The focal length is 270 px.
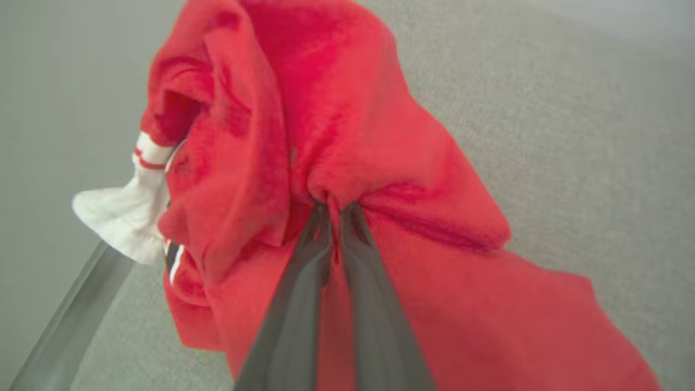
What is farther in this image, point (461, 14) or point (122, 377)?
point (461, 14)

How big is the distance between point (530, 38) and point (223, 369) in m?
0.339

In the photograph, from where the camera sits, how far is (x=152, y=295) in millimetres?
173

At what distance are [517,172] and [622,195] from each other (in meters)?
0.068

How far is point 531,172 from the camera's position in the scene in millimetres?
171

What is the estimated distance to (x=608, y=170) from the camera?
0.168 m

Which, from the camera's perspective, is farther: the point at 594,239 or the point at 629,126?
the point at 629,126

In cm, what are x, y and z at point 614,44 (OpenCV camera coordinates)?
(24.0, -12.7, 22.0)

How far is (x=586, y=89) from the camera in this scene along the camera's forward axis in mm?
196

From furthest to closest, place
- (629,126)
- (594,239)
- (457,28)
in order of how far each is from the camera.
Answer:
(457,28) → (629,126) → (594,239)

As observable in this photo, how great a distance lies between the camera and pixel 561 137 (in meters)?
0.180

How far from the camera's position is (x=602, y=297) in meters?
0.141

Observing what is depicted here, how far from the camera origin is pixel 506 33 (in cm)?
22.5

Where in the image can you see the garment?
[380,136]

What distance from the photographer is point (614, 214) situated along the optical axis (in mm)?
157

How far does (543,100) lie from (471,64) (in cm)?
6.0

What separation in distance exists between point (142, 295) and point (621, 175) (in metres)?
0.332

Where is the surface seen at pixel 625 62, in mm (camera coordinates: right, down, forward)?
(239, -105, 210)
